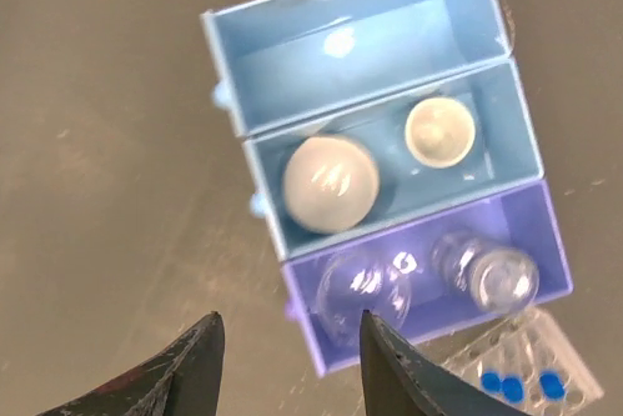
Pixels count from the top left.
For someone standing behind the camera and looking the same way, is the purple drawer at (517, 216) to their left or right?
right
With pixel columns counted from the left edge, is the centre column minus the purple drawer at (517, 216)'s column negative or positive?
negative
